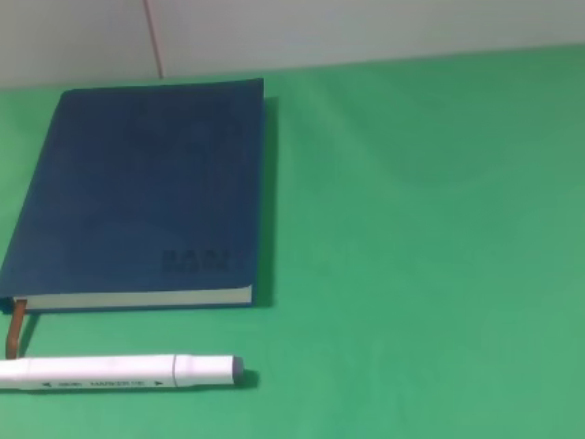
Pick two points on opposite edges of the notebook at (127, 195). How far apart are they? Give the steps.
Physical size ≈ 15.8 cm
Edge pixels: (24, 199), (259, 192)
Apparent size = √((259 - 24)² + (199 - 192)²) = 235 px
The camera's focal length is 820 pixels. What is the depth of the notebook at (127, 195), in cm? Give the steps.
Distance = focal length × physical size / apparent size = 820 × 15.8 / 235 = 55.1 cm
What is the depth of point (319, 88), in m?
0.646
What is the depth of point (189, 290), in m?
0.484
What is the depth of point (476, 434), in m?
0.421
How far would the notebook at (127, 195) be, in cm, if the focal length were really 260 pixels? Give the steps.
Distance = focal length × physical size / apparent size = 260 × 15.8 / 235 = 17.5 cm
